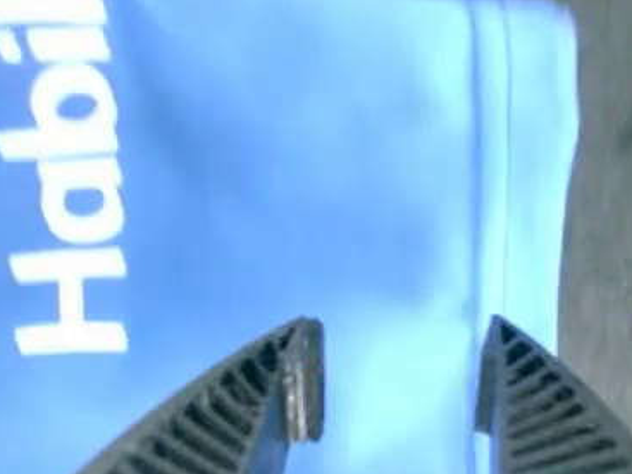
depth from camera for point (617,199)
A. 6.5 inches B. 4.5 inches

A

how far away is point (600,274) from the camera in this shot
A. 6.6 inches B. 9.9 inches

A

Tell me the distance between the camera and point (608,330).
A. 2.1 inches B. 3.8 inches C. 6.6 inches

C

